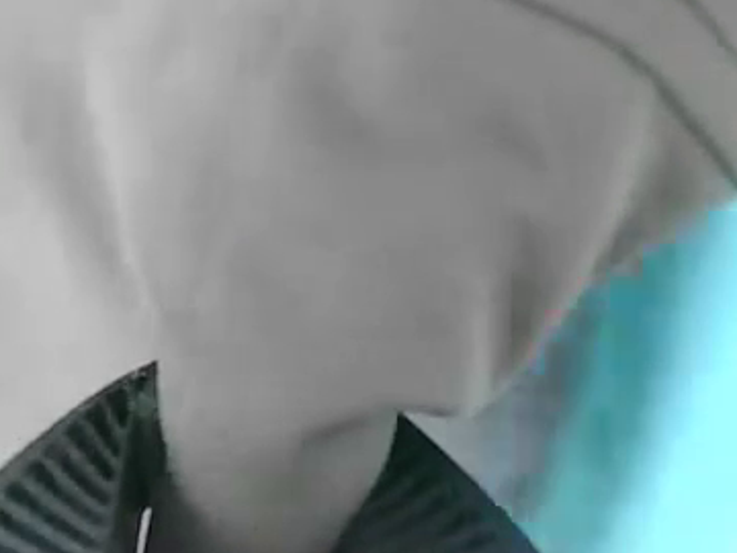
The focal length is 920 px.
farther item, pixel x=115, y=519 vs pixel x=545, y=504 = pixel x=545, y=504
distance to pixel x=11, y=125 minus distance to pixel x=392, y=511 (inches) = 3
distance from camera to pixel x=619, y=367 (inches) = 8
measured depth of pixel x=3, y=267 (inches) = 8
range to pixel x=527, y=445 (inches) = 9
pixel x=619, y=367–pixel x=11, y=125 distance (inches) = 5
